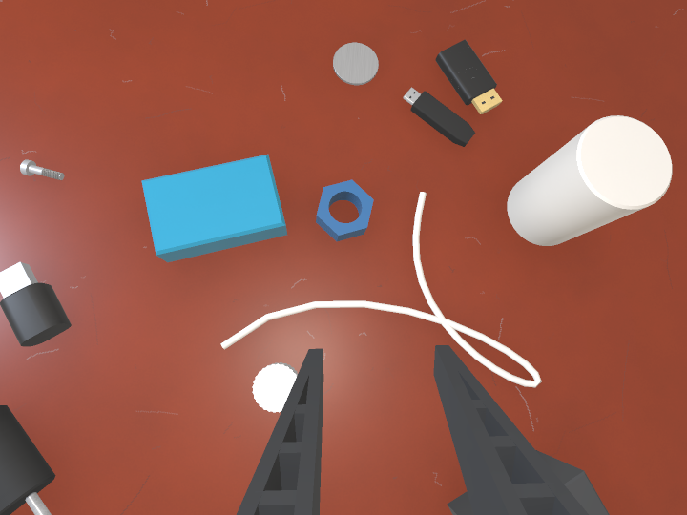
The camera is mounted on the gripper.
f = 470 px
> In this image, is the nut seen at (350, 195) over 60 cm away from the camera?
no
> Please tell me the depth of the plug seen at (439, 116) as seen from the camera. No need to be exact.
25 cm
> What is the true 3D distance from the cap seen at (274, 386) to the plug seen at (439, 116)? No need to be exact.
16 cm
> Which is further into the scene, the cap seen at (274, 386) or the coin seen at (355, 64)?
the coin
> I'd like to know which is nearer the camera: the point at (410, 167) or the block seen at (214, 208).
the block seen at (214, 208)
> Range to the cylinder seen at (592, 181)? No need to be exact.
18 cm
